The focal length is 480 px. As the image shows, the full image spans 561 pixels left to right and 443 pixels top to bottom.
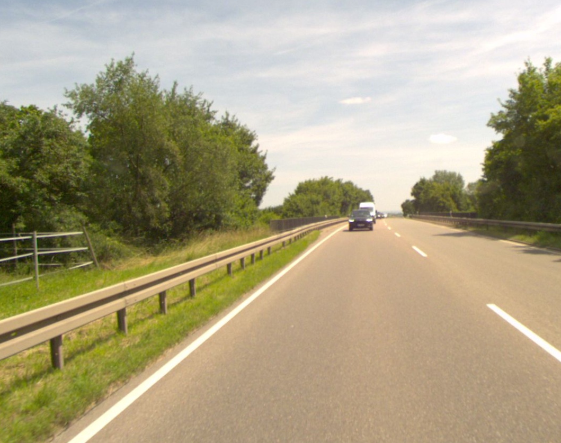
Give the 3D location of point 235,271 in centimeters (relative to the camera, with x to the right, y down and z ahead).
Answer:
(-113, 139, 1390)

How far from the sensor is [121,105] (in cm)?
2008

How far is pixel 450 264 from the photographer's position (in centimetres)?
1307

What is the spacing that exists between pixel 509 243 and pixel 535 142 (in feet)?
31.4

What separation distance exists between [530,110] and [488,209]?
18718 millimetres

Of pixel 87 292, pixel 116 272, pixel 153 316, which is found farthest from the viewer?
pixel 116 272

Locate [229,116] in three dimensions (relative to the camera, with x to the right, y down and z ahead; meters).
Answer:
(-3.19, -7.13, 33.67)

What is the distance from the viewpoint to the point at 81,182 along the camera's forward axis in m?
20.4

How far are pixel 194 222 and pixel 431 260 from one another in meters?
12.8

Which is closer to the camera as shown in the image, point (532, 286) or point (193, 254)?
point (532, 286)

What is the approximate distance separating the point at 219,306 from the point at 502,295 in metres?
5.07

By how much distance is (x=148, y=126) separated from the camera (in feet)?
65.4

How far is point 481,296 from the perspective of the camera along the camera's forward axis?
27.5ft

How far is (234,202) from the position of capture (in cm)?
2729

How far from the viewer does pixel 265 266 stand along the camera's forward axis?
545 inches

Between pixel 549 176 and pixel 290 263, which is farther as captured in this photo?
pixel 549 176

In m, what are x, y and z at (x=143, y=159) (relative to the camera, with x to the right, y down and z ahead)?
(-6.53, -3.10, 25.26)

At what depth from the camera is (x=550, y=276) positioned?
1019cm

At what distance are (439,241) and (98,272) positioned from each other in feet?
47.1

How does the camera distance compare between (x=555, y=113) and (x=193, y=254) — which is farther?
(x=555, y=113)

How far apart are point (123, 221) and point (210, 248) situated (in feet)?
19.2

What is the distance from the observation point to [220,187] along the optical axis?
78.7ft

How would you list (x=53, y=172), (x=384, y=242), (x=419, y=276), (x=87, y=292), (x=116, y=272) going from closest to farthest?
(x=419, y=276)
(x=87, y=292)
(x=116, y=272)
(x=53, y=172)
(x=384, y=242)
